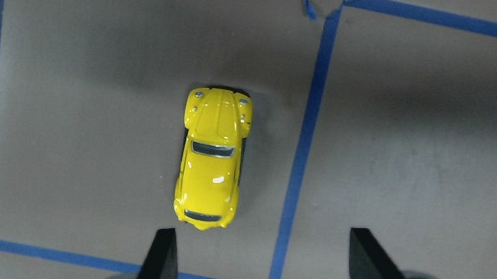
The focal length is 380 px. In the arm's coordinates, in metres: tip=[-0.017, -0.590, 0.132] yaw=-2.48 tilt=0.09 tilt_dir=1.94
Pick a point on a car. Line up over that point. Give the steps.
Car: pixel (218, 112)
Where the gripper would land: (256, 146)
Offset right in the picture ~ -0.027 m
Offset up in the picture ~ 0.032 m
Picture right, in the arm's axes = (cos(yaw), sin(yaw)) = (cos(-2.48), sin(-2.48)) = (-0.789, -0.614)
Picture up, in the arm's axes = (-sin(yaw), cos(yaw)) = (0.614, -0.789)
Move = offset right * picture right + offset up * picture up = -0.027 * (-0.789, -0.614) + 0.032 * (0.614, -0.789) = (0.041, -0.009) m
Target = tip + move = (-0.017, -0.590) + (0.041, -0.009) = (0.024, -0.599) m
Distance to move = sqrt(0.041**2 + (-0.009)**2) = 0.042 m
Lined up to begin with (within 0.02 m)? 0.042 >= 0.02, so no
